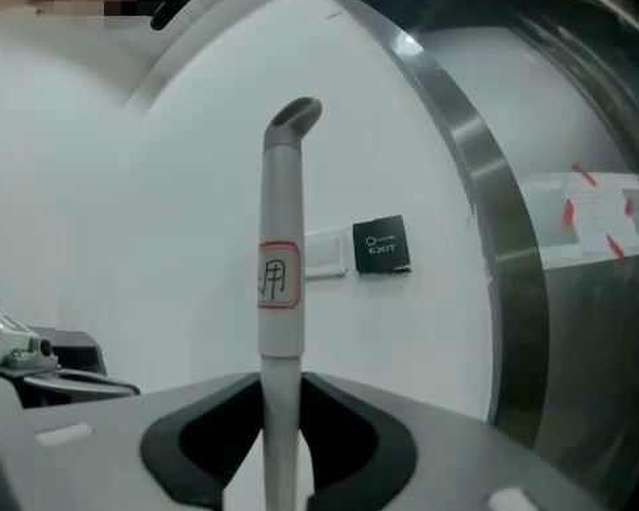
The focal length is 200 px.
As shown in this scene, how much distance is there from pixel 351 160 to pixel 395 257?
0.233 metres

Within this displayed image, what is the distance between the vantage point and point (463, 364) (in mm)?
257

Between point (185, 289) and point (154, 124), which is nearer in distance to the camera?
point (185, 289)

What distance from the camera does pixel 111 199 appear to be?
33.07 inches

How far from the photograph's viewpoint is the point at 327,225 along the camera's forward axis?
400 mm

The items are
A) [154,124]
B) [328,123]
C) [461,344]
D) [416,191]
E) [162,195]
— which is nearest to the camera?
[461,344]

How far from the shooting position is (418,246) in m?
0.331

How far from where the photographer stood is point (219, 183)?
1.789 feet

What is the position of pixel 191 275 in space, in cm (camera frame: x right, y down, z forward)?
(-36.9, 5.5, 50.2)

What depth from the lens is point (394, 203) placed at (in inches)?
14.31

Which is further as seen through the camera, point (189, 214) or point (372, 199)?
point (189, 214)

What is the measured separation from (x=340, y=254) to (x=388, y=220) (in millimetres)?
105

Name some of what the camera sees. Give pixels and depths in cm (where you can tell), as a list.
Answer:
- pale grey handle (279, 282)
- black EXIT button (382, 246): 34.5 cm

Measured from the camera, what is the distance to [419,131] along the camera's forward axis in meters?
0.378

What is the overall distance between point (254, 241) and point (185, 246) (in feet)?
0.918

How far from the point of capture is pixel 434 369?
0.271 m

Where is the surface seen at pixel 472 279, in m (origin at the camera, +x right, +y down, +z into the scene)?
(0.247, 0.034, 0.286)

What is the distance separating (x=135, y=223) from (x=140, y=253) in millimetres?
208
